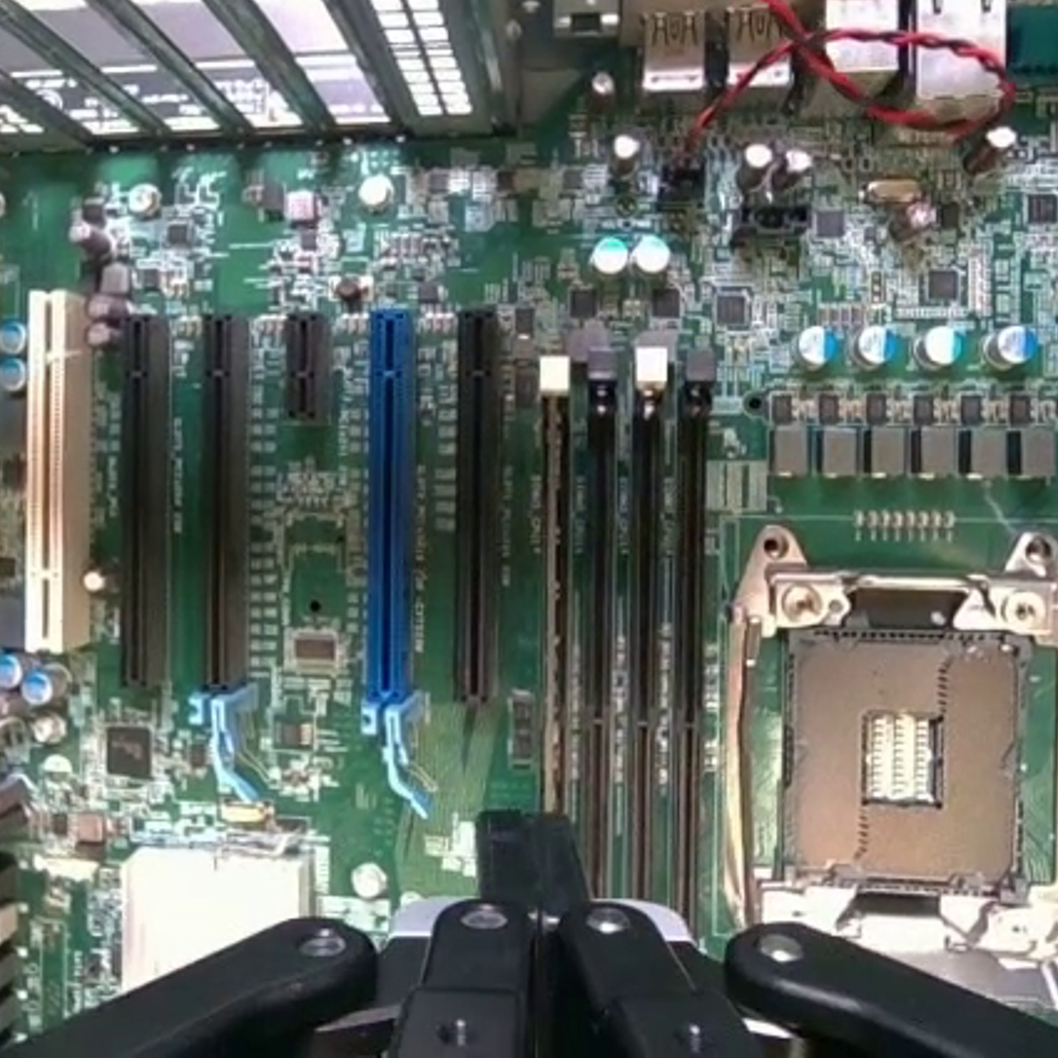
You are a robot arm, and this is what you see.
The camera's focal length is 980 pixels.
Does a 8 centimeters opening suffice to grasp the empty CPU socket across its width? yes
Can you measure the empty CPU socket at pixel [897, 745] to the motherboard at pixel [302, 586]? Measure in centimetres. roughly 14.2 centimeters
